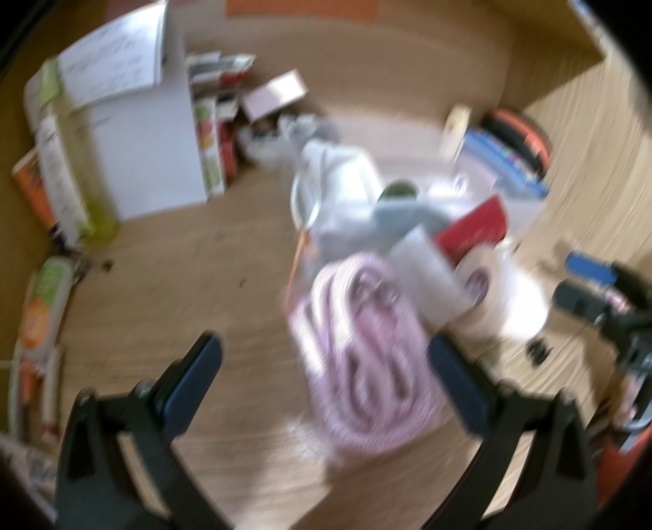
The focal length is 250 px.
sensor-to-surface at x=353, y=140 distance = 10.1 inches
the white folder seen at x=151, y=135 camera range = 6.8 inches
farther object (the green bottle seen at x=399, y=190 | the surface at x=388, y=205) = the green bottle seen at x=399, y=190
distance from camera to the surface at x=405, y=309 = 5.3 inches
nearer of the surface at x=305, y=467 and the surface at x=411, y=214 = the surface at x=305, y=467
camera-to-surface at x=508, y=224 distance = 7.7 inches
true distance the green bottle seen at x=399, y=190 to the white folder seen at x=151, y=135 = 9.2 inches
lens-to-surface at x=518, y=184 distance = 8.5 inches
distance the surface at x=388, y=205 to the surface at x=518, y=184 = 8.3 inches
